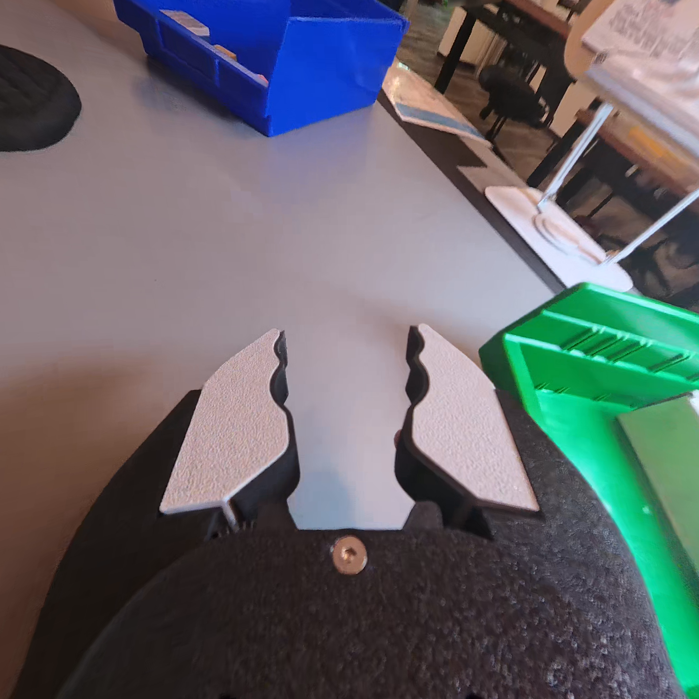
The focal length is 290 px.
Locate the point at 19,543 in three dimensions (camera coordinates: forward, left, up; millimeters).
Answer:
(119, 134, -79)

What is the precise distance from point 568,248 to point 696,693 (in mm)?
440

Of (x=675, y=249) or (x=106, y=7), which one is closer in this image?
(x=106, y=7)

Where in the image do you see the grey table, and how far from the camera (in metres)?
[264,234], 0.256 metres

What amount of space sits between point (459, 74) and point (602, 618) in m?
5.534

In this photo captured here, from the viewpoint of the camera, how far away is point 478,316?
11.43 inches

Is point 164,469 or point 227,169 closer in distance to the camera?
point 164,469

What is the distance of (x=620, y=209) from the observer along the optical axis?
285.7cm

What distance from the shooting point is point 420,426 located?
7.8 cm

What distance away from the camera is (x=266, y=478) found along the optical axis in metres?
0.067

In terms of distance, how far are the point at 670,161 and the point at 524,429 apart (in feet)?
6.158

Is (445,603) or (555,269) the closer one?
(445,603)

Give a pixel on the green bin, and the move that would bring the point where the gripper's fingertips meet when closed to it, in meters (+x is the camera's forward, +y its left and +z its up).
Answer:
(590, 408), offset (0.123, -0.220, -0.062)

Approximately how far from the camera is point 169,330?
0.606 ft

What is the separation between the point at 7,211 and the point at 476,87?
5.232 m

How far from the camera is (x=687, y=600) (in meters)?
0.200

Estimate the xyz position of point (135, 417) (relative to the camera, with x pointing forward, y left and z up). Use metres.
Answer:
(0.155, 0.113, -0.036)

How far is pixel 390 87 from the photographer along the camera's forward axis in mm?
557

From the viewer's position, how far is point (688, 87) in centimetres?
28.5
